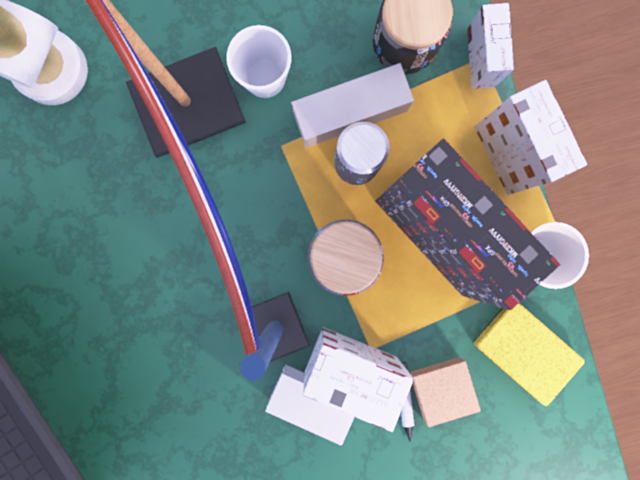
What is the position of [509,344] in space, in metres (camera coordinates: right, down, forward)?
(0.217, 0.120, 0.849)

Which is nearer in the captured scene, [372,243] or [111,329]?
[372,243]

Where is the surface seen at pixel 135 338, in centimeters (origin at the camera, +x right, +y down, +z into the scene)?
(-21.8, 11.7, 87.8)

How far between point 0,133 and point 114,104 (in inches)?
5.50

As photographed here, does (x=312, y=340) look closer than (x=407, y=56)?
No

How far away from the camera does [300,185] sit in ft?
2.89

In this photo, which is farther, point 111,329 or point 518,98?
point 111,329

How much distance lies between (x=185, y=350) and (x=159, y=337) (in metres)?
0.03

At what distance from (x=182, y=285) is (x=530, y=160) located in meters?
0.42

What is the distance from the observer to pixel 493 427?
2.877ft

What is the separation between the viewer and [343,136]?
748mm

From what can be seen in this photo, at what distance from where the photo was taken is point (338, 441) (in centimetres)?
80.6

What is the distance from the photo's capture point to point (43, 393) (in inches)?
34.51

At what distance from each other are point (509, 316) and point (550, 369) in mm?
76

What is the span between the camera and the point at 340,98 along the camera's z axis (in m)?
0.82

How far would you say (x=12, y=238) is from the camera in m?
0.88

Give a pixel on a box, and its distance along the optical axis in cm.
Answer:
(490, 46), 79.8 cm

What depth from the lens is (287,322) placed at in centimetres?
86.4
